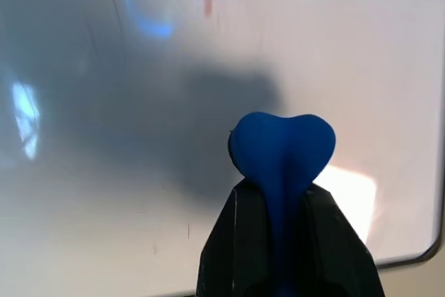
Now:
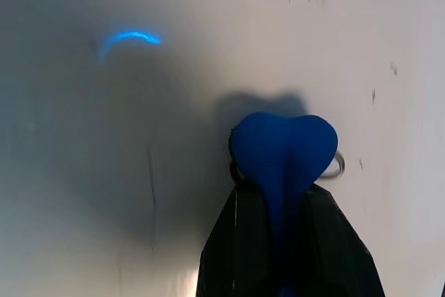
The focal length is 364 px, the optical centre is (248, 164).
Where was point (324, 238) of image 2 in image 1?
on the gripper
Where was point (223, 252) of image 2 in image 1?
on the gripper
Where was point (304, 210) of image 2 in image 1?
on the gripper
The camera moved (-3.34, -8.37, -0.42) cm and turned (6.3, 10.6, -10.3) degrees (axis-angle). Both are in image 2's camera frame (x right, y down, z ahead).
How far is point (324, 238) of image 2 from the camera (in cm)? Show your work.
Same point in image 1: it moves with the camera, so can't triangulate
Depth ≈ 9.0 cm
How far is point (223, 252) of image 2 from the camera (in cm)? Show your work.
Same point in image 1: it moves with the camera, so can't triangulate
Depth ≈ 8.8 cm
